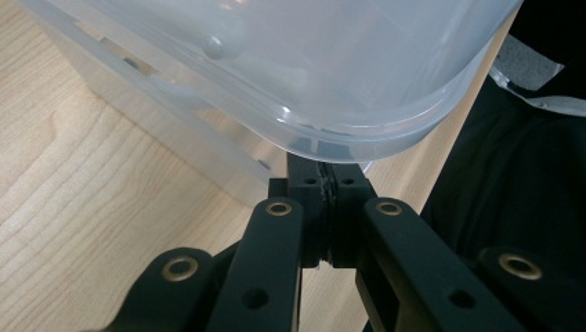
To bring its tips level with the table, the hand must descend 118 millimeters.
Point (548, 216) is 20 millimeters above the table.
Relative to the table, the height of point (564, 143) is 19 millimeters.
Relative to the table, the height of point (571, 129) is 18 millimeters.
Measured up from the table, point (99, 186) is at 0 millimeters.
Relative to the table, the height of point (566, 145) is 21 millimeters.
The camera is 217 millimeters above the table.
